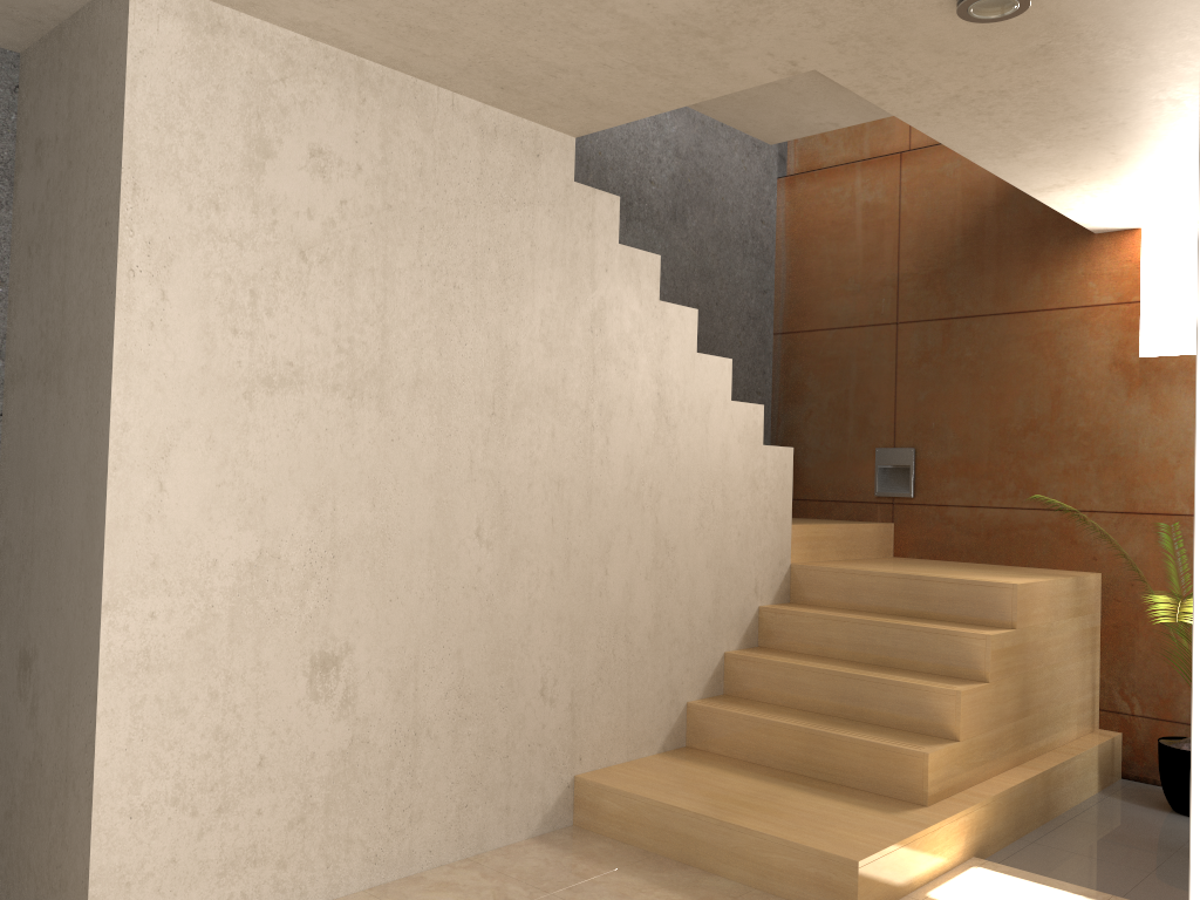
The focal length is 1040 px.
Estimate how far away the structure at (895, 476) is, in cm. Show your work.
Opposite edges: (895, 447), (895, 497)
Real size ≈ 26.6 cm
Size in the image = 497 - 447 = 50 px
Distance from the camera = focal length × real size / size in the image = 1040 × 26.6 / 50 = 553.3 cm
